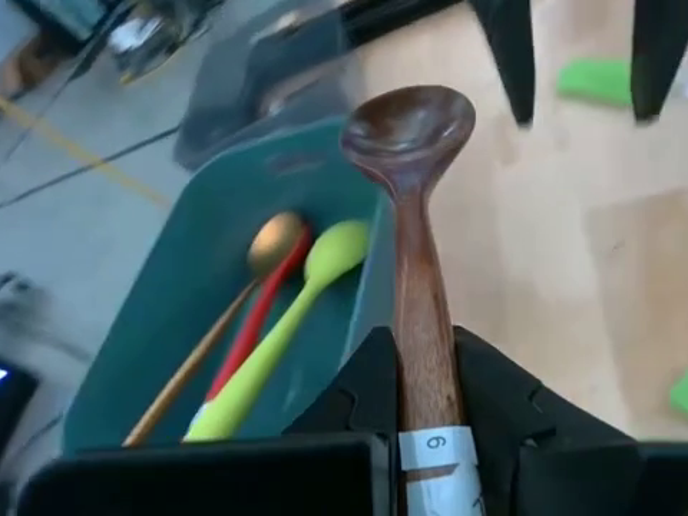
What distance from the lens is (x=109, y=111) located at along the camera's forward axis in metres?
3.851

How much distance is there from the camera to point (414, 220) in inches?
4.72

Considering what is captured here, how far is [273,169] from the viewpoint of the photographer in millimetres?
311

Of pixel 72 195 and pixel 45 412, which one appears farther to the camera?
pixel 72 195

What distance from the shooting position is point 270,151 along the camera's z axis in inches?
11.83

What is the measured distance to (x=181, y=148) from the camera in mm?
361

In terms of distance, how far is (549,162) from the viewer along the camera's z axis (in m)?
0.273

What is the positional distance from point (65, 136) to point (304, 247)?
4.509 meters

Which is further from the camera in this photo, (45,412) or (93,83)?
(93,83)

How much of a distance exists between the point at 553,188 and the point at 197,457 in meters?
0.268

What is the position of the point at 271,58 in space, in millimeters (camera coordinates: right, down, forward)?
(-74, -205, 484)

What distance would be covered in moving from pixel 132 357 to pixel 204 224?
0.099 metres

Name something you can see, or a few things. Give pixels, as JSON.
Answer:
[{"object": "dark wooden spoon", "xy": [409, 129]}]

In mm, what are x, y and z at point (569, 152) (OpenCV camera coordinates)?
(136, -63, 270)

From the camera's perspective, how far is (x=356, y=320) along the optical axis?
0.719 ft

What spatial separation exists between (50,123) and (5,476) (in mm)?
3694

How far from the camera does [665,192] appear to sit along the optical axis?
0.224 m

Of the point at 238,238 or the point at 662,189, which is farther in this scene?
the point at 238,238
